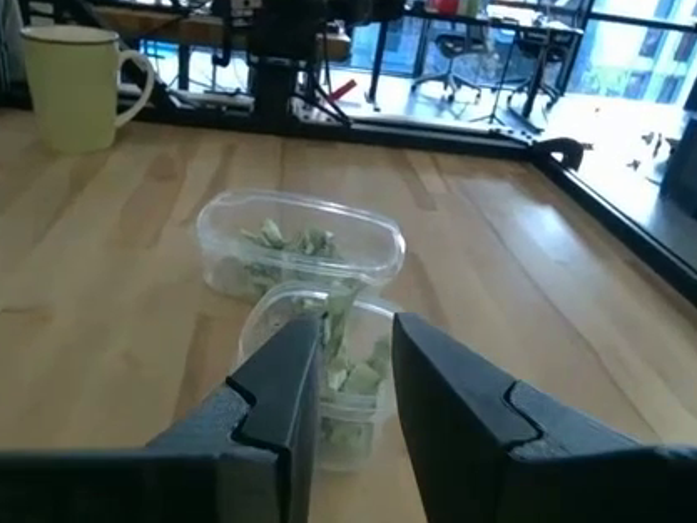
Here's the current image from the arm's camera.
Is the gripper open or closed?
Partly open
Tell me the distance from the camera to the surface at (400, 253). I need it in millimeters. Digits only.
379
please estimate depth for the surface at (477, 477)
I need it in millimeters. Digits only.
71
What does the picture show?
A black two-fingered gripper reaches over a wooden table with two clear plastic containers of pale green pieces and a pale yellow-green mug, with office chairs and large windows in the background.
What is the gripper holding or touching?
The gripper seems to be holding some pale green, leafy-looking pieces between its fingertips, above a clear container.
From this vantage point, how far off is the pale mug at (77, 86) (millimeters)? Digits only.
527
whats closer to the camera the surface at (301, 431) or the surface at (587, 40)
surface at (301, 431)
